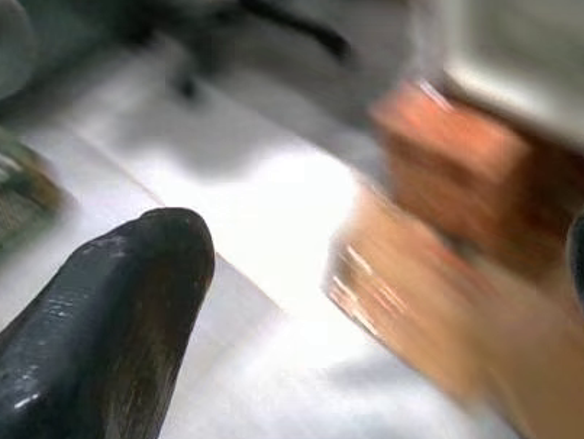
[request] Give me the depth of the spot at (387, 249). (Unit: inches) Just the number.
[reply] 37.4
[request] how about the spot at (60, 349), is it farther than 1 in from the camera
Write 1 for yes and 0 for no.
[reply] 1
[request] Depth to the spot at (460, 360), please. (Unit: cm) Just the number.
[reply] 81.4
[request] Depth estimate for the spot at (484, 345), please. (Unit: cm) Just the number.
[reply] 81.5
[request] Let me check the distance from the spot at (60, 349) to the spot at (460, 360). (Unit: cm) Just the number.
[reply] 81.6
